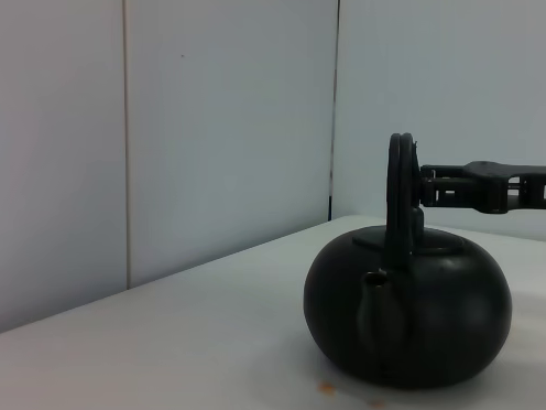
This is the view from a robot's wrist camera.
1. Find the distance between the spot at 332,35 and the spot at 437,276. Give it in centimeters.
Around 54.5 cm, point to point.
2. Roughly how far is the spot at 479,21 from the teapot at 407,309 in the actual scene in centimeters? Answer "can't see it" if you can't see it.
The distance is about 52.5 cm.
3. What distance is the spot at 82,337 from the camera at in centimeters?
That's 50.3 cm.
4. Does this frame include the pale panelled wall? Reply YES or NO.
YES
